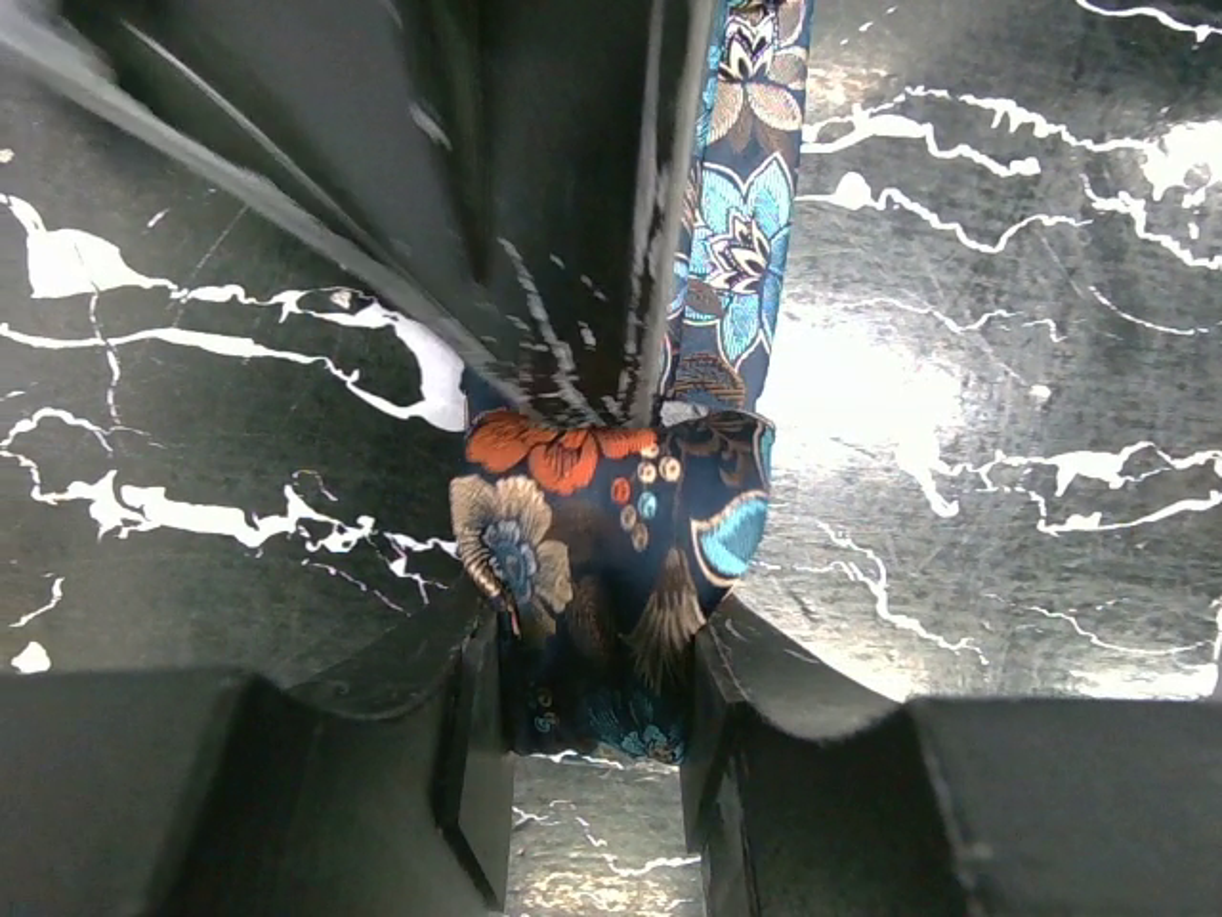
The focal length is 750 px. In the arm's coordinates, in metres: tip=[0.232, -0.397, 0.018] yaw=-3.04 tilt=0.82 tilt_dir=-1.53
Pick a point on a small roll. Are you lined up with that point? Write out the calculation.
Small roll: pixel (611, 516)
Going straight down, the gripper lands at: (604, 562)
Error right in the image ≈ -0.002 m
Error up in the image ≈ 0.015 m
Image right, in the arm's axes = (cos(yaw), sin(yaw)) = (cos(-3.04), sin(-3.04)) = (-0.995, -0.101)
Image up, in the arm's axes = (-sin(yaw), cos(yaw)) = (0.101, -0.995)
Move = error right × image right + error up × image up = -0.002 × (-0.995, -0.101) + 0.015 × (0.101, -0.995) = (0.004, -0.015) m
Goal = tip + move = (0.232, -0.397) + (0.004, -0.015) = (0.236, -0.412) m
Distance to move = √(0.004² + (-0.015)²) = 0.016 m
Lined up (within 0.02 m)? 0.016 < 0.02, so yes
